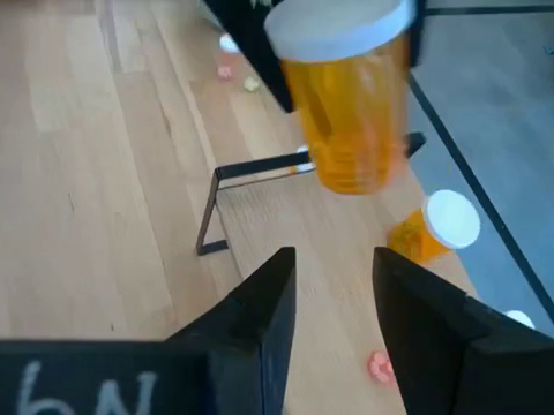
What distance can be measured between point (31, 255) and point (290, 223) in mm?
267

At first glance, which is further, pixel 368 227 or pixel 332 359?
pixel 368 227

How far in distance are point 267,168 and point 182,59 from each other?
0.34 metres

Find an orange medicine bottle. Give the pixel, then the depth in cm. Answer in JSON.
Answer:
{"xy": [351, 104], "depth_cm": 12.1}

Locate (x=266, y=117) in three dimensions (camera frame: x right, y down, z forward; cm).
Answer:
(-1.5, -12.9, 53.0)

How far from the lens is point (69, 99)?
1.523ft

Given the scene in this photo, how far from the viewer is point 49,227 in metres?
0.40

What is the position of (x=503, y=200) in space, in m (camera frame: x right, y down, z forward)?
(1.095, -0.036, 1.724)

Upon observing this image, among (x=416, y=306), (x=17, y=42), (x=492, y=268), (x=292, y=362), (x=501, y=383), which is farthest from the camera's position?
(x=492, y=268)

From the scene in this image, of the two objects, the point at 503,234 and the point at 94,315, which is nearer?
the point at 94,315

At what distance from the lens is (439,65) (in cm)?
208.0

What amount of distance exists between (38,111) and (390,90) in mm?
461

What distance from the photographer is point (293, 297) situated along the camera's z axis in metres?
0.09

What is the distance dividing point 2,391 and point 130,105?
1.632 feet

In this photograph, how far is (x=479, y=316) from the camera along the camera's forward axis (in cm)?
6.4

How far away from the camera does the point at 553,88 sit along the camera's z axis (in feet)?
7.49

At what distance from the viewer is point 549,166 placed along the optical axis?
75.70 inches

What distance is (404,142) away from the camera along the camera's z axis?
0.466 ft
